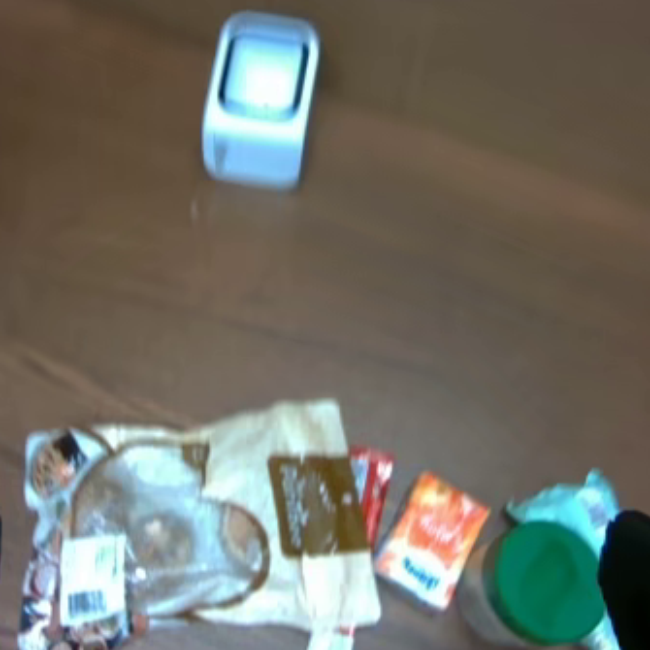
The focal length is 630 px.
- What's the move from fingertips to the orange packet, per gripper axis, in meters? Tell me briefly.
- 0.077 meters to the right, 0.246 meters down and 0.238 meters forward.
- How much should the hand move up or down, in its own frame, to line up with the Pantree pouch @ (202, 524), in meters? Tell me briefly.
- Go 0.234 meters down.
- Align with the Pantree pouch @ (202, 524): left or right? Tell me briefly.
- Hmm, left.
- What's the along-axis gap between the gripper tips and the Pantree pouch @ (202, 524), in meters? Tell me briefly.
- 0.250 meters.
